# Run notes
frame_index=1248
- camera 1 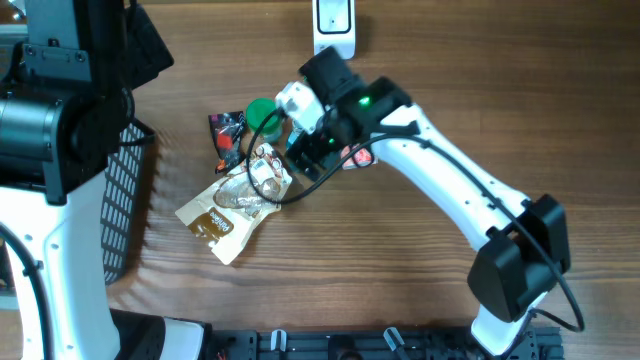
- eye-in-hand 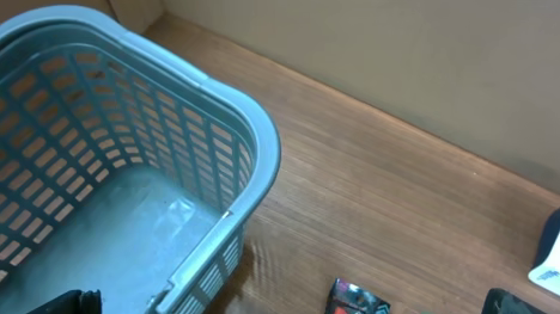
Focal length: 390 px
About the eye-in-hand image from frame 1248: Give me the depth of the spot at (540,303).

About 51.4 centimetres.

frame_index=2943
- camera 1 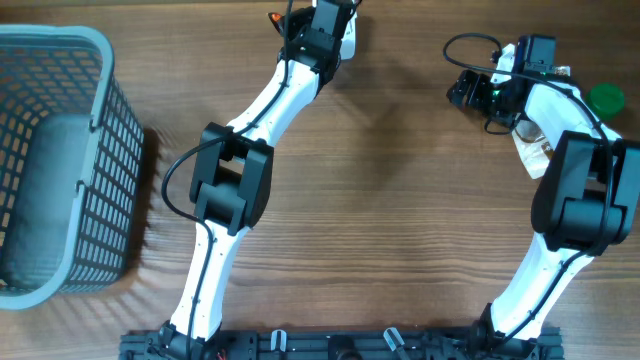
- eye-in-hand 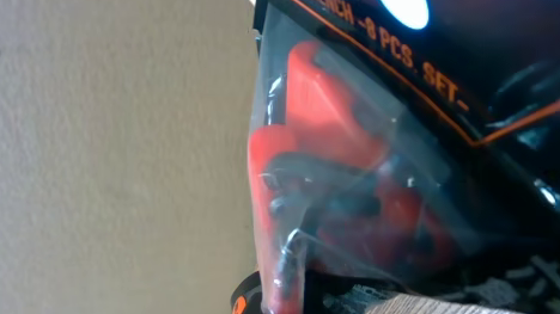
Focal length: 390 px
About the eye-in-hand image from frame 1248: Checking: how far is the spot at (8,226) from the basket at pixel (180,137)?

About 24.8 centimetres.

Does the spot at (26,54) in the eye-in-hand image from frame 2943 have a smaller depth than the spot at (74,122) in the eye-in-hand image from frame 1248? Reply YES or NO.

YES.

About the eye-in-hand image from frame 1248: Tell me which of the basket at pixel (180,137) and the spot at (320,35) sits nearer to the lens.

The basket at pixel (180,137).

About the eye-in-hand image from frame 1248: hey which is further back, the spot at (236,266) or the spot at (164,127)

The spot at (236,266).

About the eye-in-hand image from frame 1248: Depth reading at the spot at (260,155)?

About 30.8 centimetres.

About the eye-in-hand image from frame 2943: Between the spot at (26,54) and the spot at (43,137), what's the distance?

About 5.1 centimetres.

